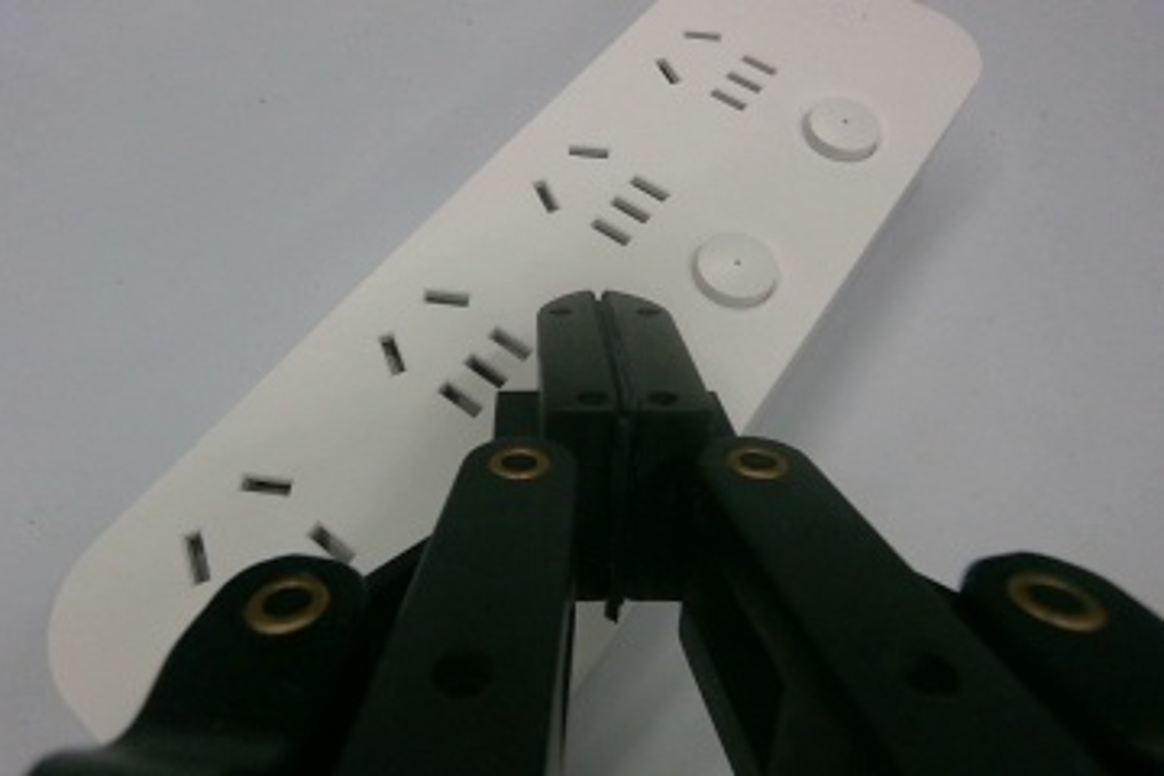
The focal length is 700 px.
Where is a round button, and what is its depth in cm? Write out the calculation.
Position in the image: (735, 269)
Opposite edges: (693, 271), (777, 271)
Apparent size = 777 − 693 = 84 px
True size ≈ 1.5 cm
Distance = focal length × true size ÷ apparent size = 700 × 1.5 ÷ 84 = 12.5 cm
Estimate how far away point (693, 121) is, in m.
0.144
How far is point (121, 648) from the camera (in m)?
0.096
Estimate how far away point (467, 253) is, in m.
0.130
